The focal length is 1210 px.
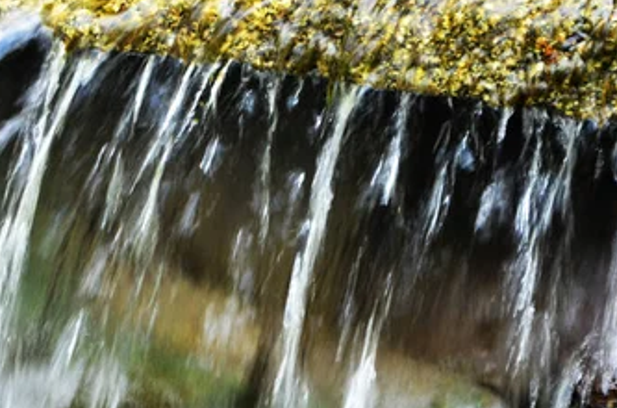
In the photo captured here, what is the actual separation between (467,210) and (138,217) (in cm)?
129

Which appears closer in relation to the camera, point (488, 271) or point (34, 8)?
point (488, 271)

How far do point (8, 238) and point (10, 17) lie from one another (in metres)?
0.91

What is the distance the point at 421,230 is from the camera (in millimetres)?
4225

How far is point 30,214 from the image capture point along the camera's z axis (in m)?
4.73

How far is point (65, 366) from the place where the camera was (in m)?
4.58

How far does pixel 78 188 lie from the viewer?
15.5 ft

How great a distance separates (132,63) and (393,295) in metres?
1.35

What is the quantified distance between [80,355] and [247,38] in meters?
1.40

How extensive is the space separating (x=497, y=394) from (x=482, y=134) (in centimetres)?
88

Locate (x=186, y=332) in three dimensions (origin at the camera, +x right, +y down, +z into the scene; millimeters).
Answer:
(-456, 480, 4469)

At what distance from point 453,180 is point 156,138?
118cm

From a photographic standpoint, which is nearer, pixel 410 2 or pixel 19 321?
pixel 410 2

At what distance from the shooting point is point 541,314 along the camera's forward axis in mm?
3998

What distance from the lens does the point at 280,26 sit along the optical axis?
13.4 feet

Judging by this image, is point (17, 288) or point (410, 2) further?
point (17, 288)

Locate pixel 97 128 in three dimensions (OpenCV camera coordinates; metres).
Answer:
(-0.83, -0.29, 4.71)

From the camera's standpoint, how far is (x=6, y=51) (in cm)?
488

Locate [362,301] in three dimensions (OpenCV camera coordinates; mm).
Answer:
(189, 342, 4240)

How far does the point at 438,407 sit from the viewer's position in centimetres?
403

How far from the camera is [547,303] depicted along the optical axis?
4.00 meters
